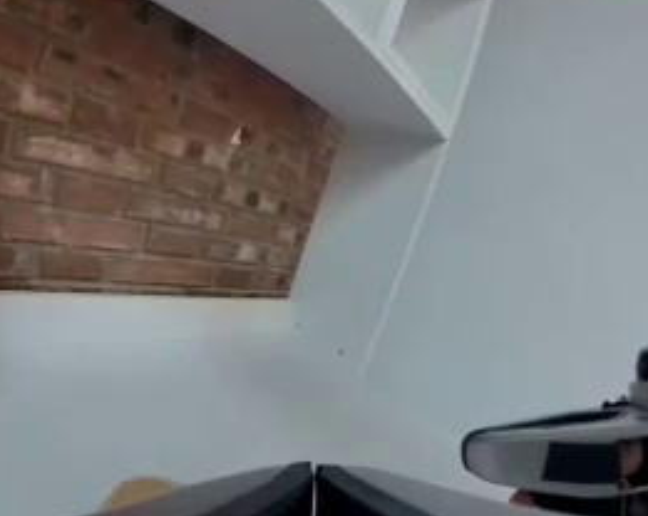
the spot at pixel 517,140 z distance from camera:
735 mm
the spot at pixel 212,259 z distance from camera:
772 mm
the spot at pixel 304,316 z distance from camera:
849 mm
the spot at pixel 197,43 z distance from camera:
582 mm
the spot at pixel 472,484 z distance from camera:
497 mm
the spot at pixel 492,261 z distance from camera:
693 mm
